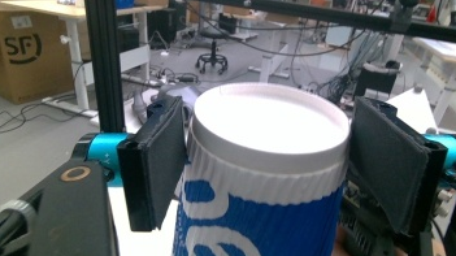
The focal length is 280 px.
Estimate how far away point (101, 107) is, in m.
1.22
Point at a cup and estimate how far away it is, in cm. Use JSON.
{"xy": [260, 195], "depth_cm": 8.2}
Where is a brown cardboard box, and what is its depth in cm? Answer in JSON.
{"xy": [27, 59], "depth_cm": 203.3}
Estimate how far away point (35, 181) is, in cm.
143.6
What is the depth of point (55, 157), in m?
1.61
